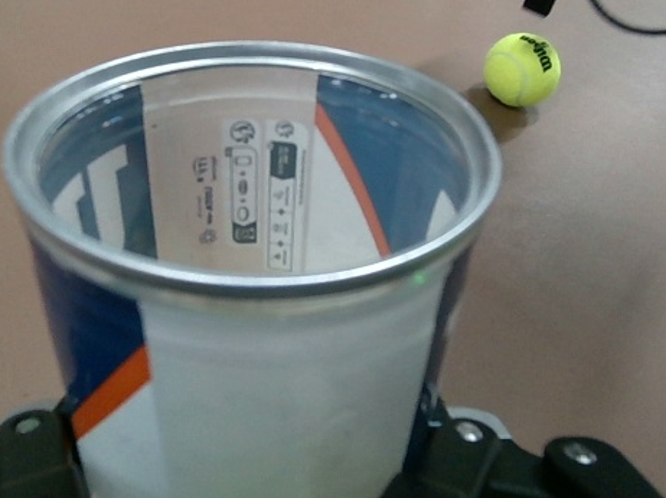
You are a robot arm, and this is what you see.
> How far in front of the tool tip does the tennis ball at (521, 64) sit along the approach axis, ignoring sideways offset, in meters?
Still 0.344 meters.
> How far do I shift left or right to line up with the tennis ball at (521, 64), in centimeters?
Should be 20.9 centimeters to the right.
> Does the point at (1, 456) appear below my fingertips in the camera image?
Yes.
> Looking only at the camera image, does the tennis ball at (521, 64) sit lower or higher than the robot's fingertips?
The tennis ball at (521, 64) is higher in the camera image.
